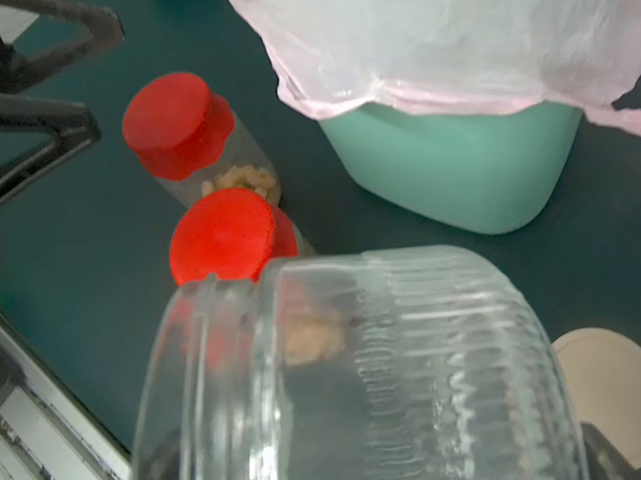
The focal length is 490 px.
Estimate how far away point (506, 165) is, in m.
0.30
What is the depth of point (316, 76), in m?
0.22
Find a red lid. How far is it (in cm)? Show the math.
Location: (176, 125)
Opposite edges: (148, 85), (209, 165)
Apparent span = √((209 - 148)² + (165 - 85)²) = 101 px
Real span ≈ 7.4 cm
Depth = focal length · real span / apparent span = 490 · 7.4 / 101 = 35.9 cm
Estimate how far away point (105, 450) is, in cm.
36.7
